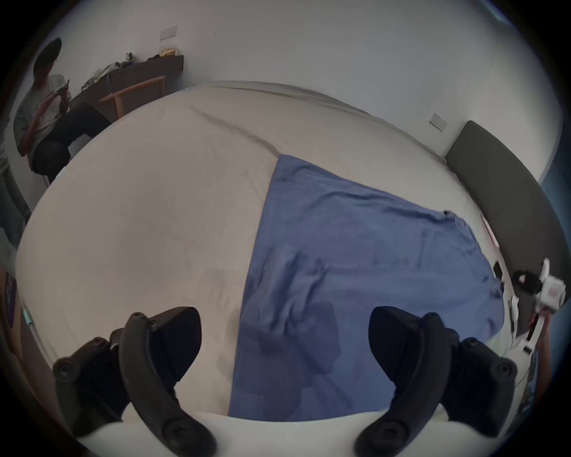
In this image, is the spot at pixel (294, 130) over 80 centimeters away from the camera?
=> No.
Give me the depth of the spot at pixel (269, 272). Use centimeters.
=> 16.7 centimeters.
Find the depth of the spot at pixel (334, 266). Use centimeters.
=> 18.4 centimeters.
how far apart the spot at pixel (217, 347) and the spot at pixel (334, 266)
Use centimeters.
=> 14.7 centimeters.
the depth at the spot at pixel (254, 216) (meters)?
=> 0.207 meters.
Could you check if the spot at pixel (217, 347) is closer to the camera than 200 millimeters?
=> Yes.
